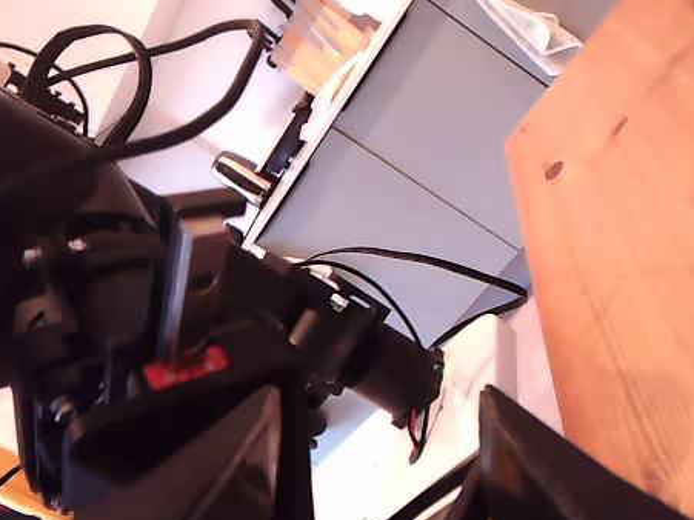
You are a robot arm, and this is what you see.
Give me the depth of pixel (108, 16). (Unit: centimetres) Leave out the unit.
224.1
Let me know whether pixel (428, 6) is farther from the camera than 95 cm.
Yes
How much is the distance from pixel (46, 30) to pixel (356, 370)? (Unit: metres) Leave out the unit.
2.149
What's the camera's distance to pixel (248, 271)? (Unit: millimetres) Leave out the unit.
511
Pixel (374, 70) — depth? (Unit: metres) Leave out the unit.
2.096
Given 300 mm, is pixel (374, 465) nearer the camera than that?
No
